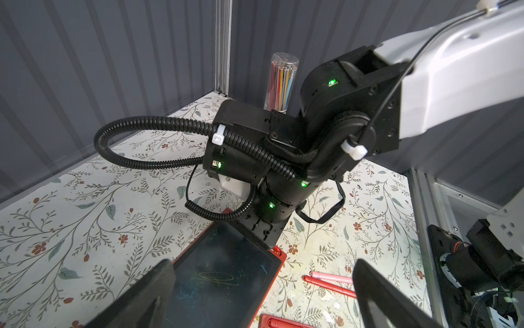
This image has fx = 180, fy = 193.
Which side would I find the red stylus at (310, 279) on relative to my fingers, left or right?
right
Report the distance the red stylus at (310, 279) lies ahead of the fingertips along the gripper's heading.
131 millimetres
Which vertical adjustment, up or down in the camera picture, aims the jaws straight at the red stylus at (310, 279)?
down
